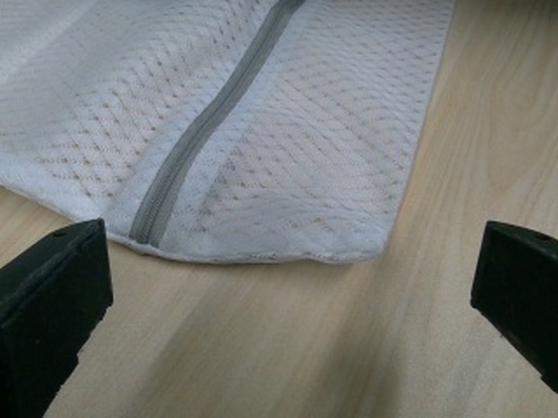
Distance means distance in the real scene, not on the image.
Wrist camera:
Let me check the distance from the spot at (x=20, y=237) to the spot at (x=466, y=255). A rough figure will do.

0.16 m

I need to know which is nearer the camera, the spot at (x=353, y=54) or the spot at (x=511, y=183).

The spot at (x=511, y=183)

The spot at (x=466, y=255) is how far from the camera? A rough figure will do.

0.14 m

